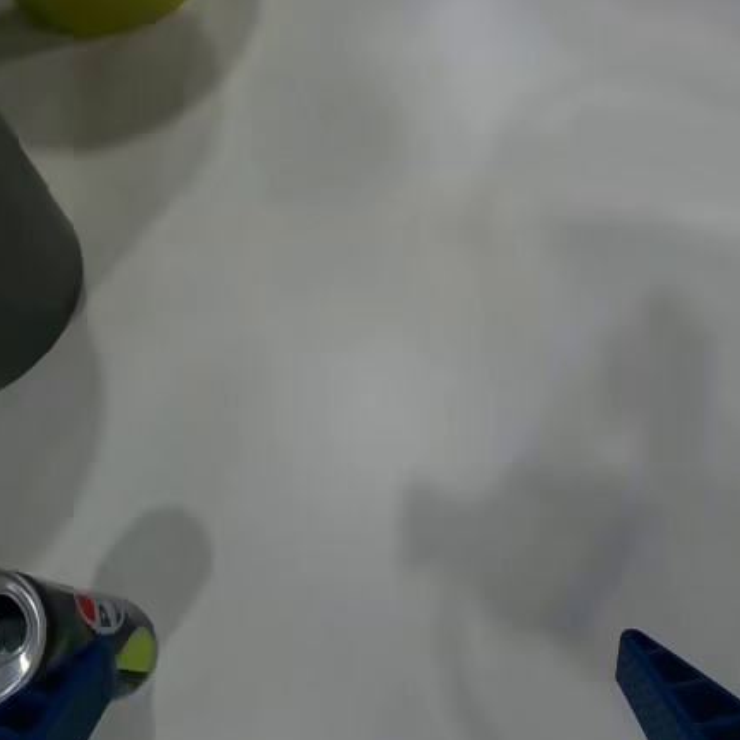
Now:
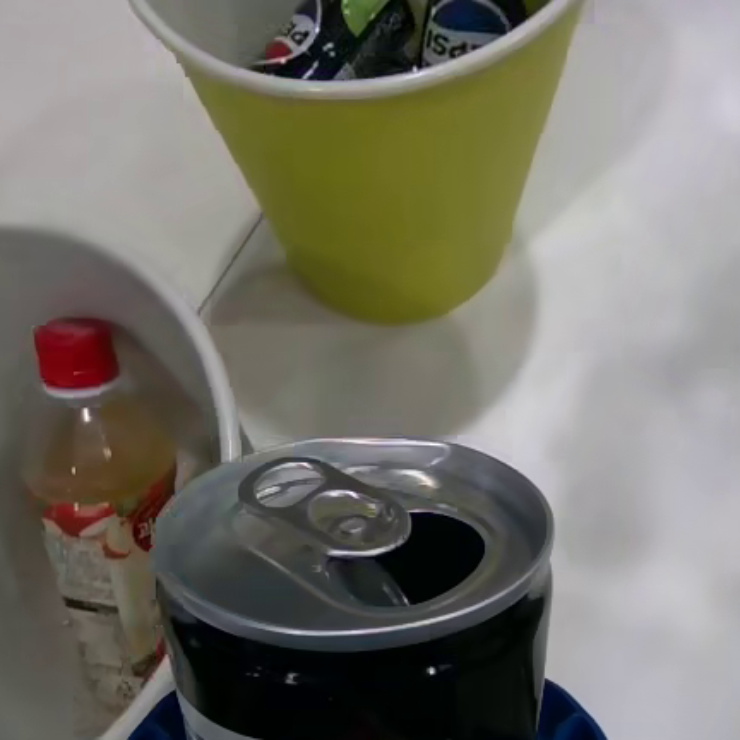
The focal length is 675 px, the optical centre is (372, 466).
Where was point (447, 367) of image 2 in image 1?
[188, 39]
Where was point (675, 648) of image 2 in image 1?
[451, 200]
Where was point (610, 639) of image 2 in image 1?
[389, 210]
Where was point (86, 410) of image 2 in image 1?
out of view
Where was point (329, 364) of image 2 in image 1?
[74, 66]
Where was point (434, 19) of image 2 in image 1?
out of view
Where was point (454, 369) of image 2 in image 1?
[195, 39]
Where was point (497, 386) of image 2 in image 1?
[238, 42]
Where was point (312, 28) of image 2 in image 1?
out of view
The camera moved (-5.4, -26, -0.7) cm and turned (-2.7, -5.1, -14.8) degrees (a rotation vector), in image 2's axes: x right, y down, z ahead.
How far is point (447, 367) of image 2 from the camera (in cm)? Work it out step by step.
In image 1: (188, 39)
Lens distortion: small
Corrected for the turn = (188, 39) rotated by (2.7, 5.1, 14.8) degrees = (366, -27)
Parallax in y = -27 - 367 = -394 px
Pixels from centre = -27 - 466 = -493 px
Depth = (focal length * move down - pixels from centre * move ahead) / parallax = (675 * (-26) - (-493) * (-0.7)) / (-394) = (-17550 - 345.1) / (-394) = -17895.1 / (-394) = 45.4 cm
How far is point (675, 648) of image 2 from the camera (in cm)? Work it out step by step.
In image 1: (451, 200)
Lens distortion: small
Corrected for the turn = (451, 200) rotated by (2.7, 5.1, 14.8) degrees = (587, 196)
Parallax in y = 196 - 648 = -452 px
Pixels from centre = 196 - 466 = -270 px
Depth = (focal length * move down - pixels from centre * move ahead) / parallax = (675 * (-26) - (-270) * (-0.7)) / (-452) = (-17550 - 189) / (-452) = -17739 / (-452) = 39.2 cm
